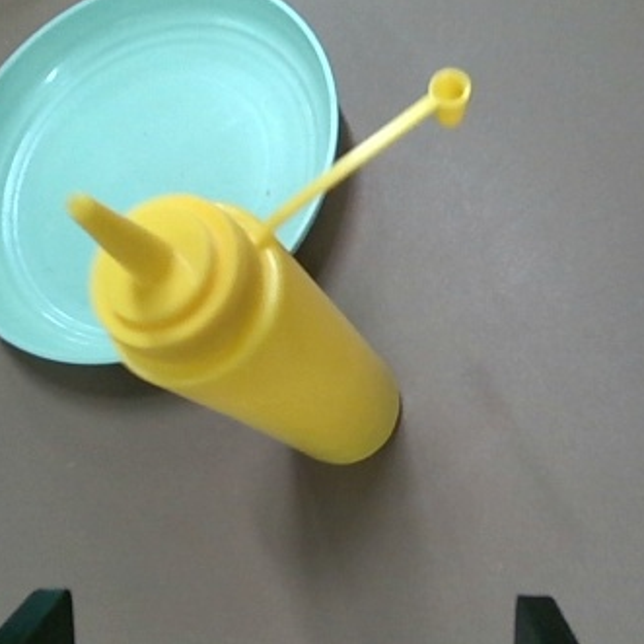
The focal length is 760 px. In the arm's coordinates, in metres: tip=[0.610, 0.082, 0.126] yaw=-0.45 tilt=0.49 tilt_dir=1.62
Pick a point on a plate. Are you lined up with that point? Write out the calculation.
Plate: at (176, 82)
Going straight down, the gripper lands at: (405, 598)
Gap right in the image ≈ -0.104 m
Gap up in the image ≈ 0.243 m
Image right, in the arm's axes = (cos(yaw), sin(yaw)) = (cos(-0.45), sin(-0.45)) = (0.900, -0.435)
Image up, in the arm's axes = (-sin(yaw), cos(yaw)) = (0.435, 0.900)
Move = gap right · image right + gap up · image up = -0.104 · (0.900, -0.435) + 0.243 · (0.435, 0.900) = (0.012, 0.264) m
Goal = tip + move = (0.610, 0.082) + (0.012, 0.264) = (0.622, 0.346) m
Distance to move = √(0.012² + 0.264²) = 0.264 m
Lined up (within 0.02 m)? 0.264 ≥ 0.02, so no
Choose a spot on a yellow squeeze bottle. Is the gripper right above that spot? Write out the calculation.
Yellow squeeze bottle: at (211, 310)
Going straight down, the gripper lands at: (405, 598)
Gap right in the image ≈ -0.013 m
Gap up in the image ≈ 0.064 m
Image right, in the arm's axes = (cos(yaw), sin(yaw)) = (cos(-0.45), sin(-0.45)) = (0.900, -0.435)
Image up, in the arm's axes = (-sin(yaw), cos(yaw)) = (0.435, 0.900)
Move = gap right · image right + gap up · image up = -0.013 · (0.900, -0.435) + 0.064 · (0.435, 0.900) = (0.016, 0.063) m
Goal = tip + move = (0.610, 0.082) + (0.016, 0.063) = (0.626, 0.145) m
Distance to move = √(0.016² + 0.063²) = 0.065 m
Lined up (within 0.02 m)? 0.065 ≥ 0.02, so no
